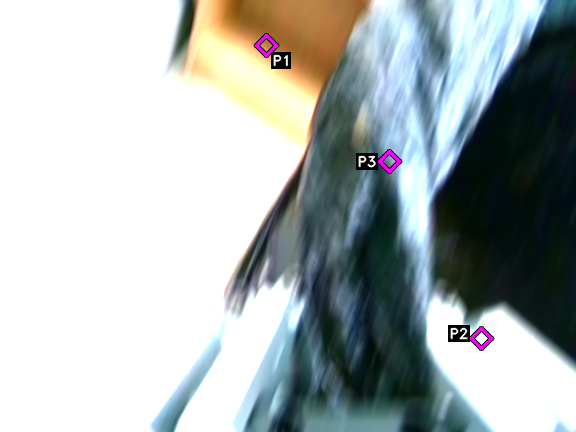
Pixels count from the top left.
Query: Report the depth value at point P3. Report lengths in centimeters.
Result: 8.2 centimeters.
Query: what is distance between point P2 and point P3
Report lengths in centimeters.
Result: 4.1 centimeters.
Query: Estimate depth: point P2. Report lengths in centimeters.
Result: 7.3 centimeters.
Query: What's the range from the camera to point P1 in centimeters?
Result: 73.3 centimeters.
